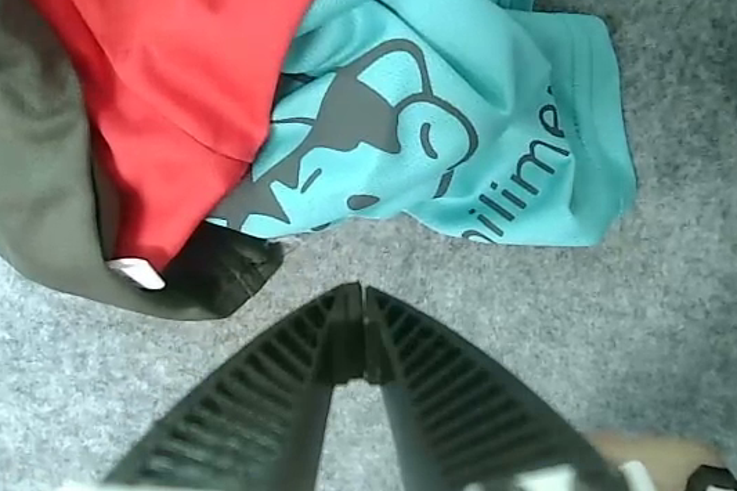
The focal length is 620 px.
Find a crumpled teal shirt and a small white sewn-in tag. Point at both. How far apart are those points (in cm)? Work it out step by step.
Crumpled teal shirt: at (437, 103), depth ~ 17.8 cm
Small white sewn-in tag: at (134, 271), depth ~ 19.2 cm
Offset across the image ~ 10.5 cm
Depth offset = 19.2 - 17.8 = 1.4 cm
Distance = sqrt(offset across the image**2 + depth offset**2) = sqrt(10.5**2 + 1.4**2) = 10.6 cm
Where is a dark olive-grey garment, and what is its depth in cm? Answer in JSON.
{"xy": [21, 180], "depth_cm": 18.2}
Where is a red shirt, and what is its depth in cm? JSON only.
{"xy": [169, 26], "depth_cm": 17.8}
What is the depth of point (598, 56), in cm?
21.0
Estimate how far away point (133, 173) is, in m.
0.189
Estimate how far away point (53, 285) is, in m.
0.207
